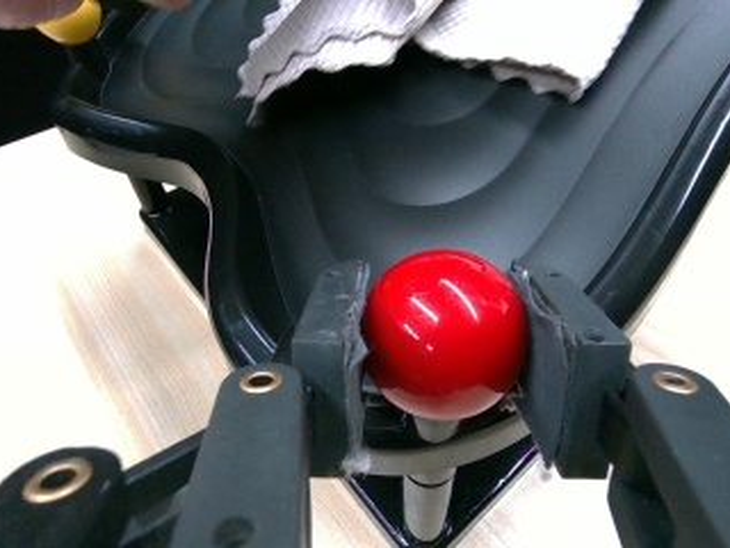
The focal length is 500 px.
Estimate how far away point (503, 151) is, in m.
0.152
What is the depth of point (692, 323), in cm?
26.3
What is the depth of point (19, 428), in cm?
23.1
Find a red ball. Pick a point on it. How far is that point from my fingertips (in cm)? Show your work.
Where the fingertips would meet: pixel (433, 302), depth ~ 11.2 cm
Red ball: pixel (445, 325), depth ~ 8.5 cm
Forward = object depth - fingertip depth = 8.5 - 11.2 = -2.7 cm
Right of the fingertips ~ 0.0 cm
Down from the fingertips ~ 0.2 cm
Straight-line distance = sqrt(forward**2 + right**2 + down**2) = sqrt((-2.7)**2 + 0.0**2 + 0.2**2) = 2.7 cm
